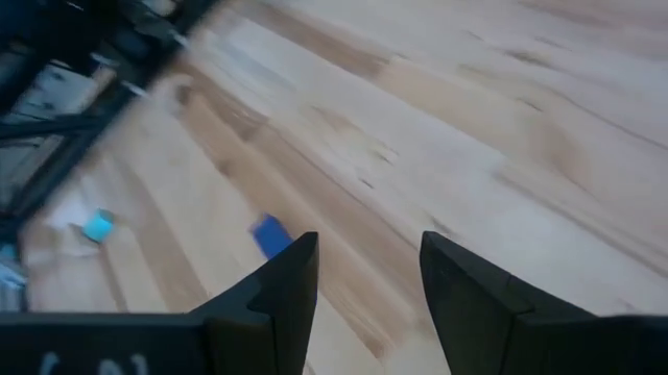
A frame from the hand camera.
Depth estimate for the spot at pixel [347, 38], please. Around 38.5 cm
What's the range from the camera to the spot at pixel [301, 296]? Around 8.2 cm
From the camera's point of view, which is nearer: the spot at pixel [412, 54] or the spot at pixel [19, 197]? The spot at pixel [412, 54]
